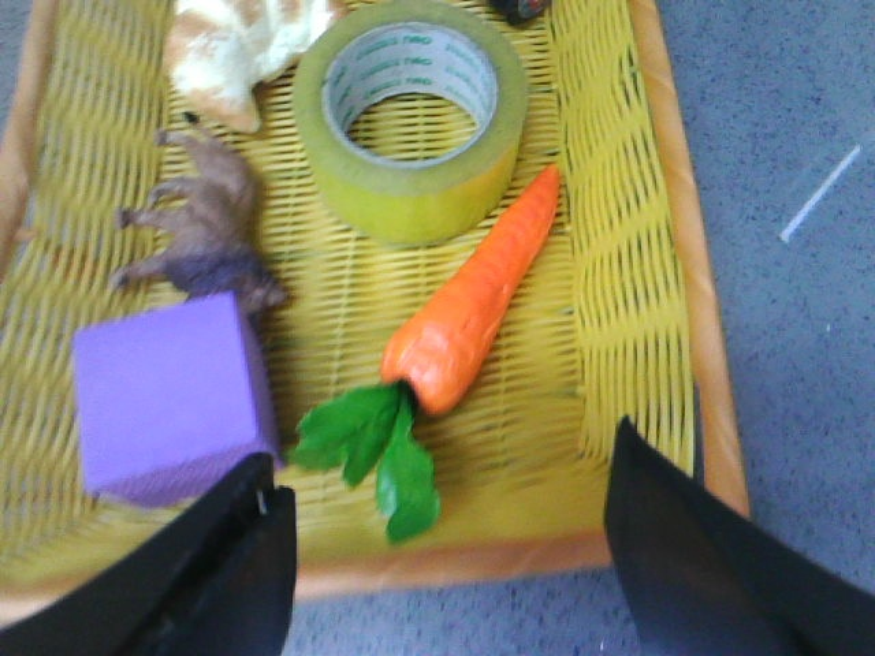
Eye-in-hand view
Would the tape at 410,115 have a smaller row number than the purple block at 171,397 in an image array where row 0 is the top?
yes
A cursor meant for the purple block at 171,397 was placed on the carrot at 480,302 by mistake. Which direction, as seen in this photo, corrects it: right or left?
left
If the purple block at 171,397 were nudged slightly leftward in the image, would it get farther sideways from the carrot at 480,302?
yes
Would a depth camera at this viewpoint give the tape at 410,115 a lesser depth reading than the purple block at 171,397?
no
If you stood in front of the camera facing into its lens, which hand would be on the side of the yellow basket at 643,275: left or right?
left
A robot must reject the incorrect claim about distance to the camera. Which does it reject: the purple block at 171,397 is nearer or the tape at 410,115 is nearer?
the tape is nearer
